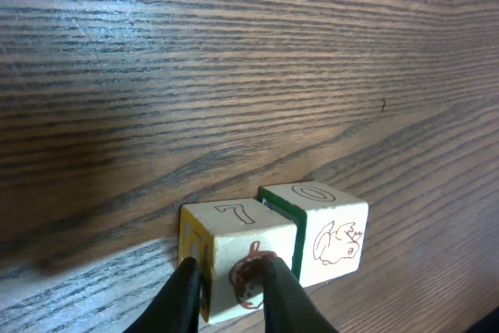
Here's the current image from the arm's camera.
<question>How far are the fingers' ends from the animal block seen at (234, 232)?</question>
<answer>The gap is 0.6 inches.</answer>
